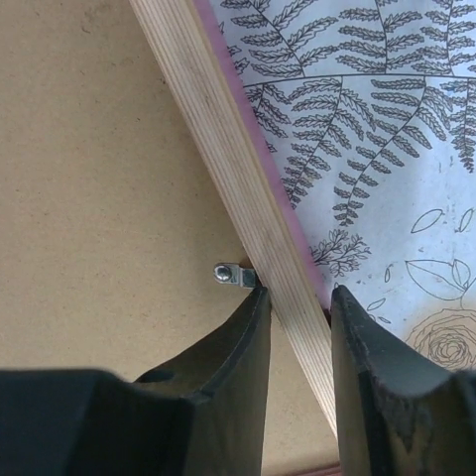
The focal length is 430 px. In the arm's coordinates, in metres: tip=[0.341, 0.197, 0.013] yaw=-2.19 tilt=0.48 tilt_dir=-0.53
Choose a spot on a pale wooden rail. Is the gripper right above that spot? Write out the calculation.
Pale wooden rail: at (191, 89)
Where the gripper would land: (300, 295)
Error right in the picture ≈ -0.030 m
Error up in the picture ≈ 0.068 m
Picture right, in the arm's axes = (cos(yaw), sin(yaw)) = (cos(-2.19), sin(-2.19)) = (-0.580, -0.814)
Picture up, in the arm's axes = (-sin(yaw), cos(yaw)) = (0.814, -0.580)
Move = error right × picture right + error up × picture up = -0.030 × (-0.580, -0.814) + 0.068 × (0.814, -0.580) = (0.073, -0.015) m
Goal = tip + move = (0.341, 0.197) + (0.073, -0.015) = (0.414, 0.182) m
Distance to move = √(0.073² + (-0.015)²) = 0.075 m
Lined up (within 0.02 m)? 0.075 ≥ 0.02, so no
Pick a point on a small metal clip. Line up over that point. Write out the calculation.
Small metal clip: at (229, 275)
Where the gripper would land: (300, 295)
Error right in the picture ≈ -0.026 m
Error up in the picture ≈ 0.005 m
Picture right, in the arm's axes = (cos(yaw), sin(yaw)) = (cos(-2.19), sin(-2.19)) = (-0.580, -0.814)
Picture up, in the arm's axes = (-sin(yaw), cos(yaw)) = (0.814, -0.580)
Move = error right × picture right + error up × picture up = -0.026 × (-0.580, -0.814) + 0.005 × (0.814, -0.580) = (0.019, 0.018) m
Goal = tip + move = (0.341, 0.197) + (0.019, 0.018) = (0.360, 0.215) m
Distance to move = √(0.019² + 0.018²) = 0.026 m
Lined up before moving (within 0.02 m)? 0.026 ≥ 0.02, so no
